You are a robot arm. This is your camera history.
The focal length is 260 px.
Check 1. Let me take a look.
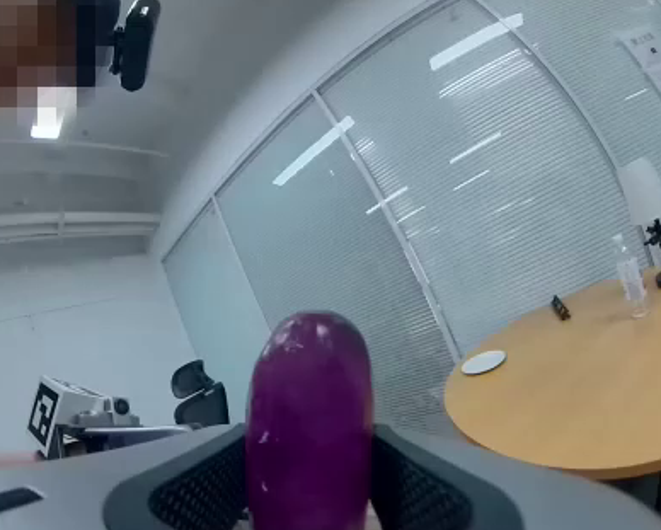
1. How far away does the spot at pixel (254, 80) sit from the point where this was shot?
1.74 m.
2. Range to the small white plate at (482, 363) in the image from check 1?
0.76 m.
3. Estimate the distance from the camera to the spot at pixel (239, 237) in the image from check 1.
1.87 m.
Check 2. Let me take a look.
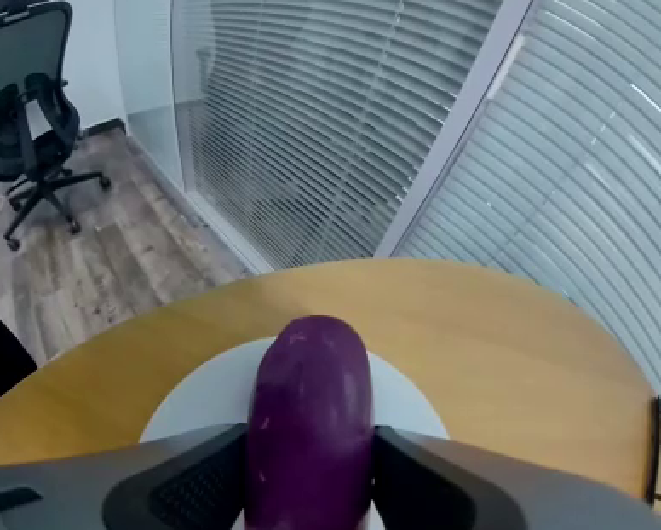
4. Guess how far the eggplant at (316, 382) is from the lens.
0.08 m.
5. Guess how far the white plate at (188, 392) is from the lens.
0.10 m.
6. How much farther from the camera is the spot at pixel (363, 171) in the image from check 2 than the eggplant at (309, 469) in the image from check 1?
0.48 m.
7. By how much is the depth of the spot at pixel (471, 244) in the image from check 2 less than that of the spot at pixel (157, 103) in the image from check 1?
1.50 m.
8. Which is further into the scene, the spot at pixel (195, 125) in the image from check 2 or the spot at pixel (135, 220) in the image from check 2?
The spot at pixel (135, 220) in the image from check 2.
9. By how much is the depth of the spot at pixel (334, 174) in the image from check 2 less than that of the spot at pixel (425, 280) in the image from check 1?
0.69 m.
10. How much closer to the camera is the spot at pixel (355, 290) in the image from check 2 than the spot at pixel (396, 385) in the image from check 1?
1.19 m.
